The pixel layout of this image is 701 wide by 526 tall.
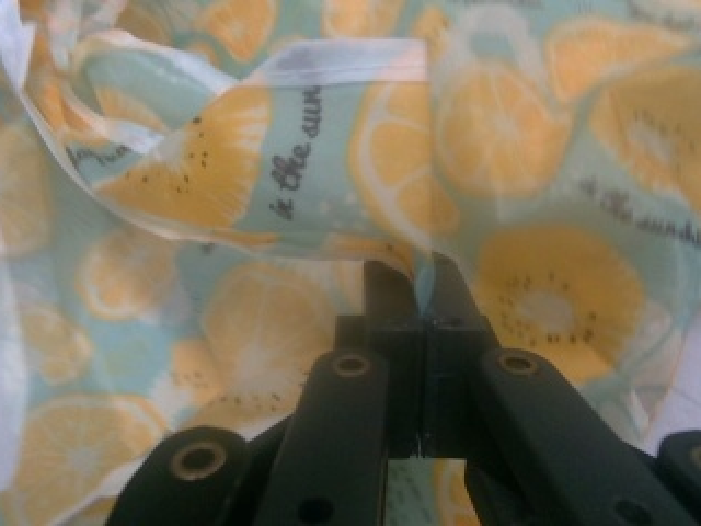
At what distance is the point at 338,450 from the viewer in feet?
0.185

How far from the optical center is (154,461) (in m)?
0.057

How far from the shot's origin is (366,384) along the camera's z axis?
0.223ft

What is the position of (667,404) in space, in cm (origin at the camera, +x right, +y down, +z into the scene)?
(6.4, 2.9, 9.4)

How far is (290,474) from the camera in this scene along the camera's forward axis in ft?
0.170

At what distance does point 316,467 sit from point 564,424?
0.102ft

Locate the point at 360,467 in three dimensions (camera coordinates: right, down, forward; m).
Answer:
(0.001, 0.023, 0.054)

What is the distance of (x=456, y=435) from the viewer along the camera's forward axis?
0.082 meters

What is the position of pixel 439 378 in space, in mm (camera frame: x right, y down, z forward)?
(15, 20, 81)

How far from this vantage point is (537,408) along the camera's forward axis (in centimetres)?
6.3

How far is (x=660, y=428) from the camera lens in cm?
9.1

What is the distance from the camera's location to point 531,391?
0.218 feet

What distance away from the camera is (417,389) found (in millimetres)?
85
